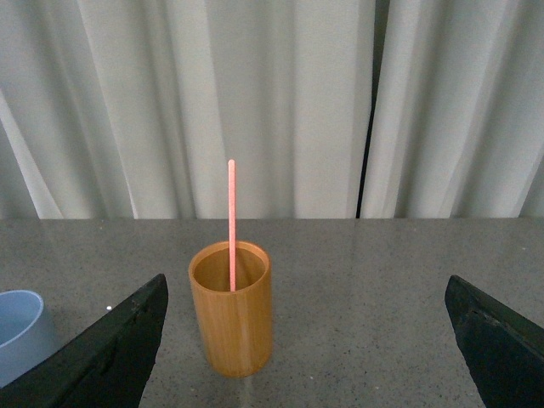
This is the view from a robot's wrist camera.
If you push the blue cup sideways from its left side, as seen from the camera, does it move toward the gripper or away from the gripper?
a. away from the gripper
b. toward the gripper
b
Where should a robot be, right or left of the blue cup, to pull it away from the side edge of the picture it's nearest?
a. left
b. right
b
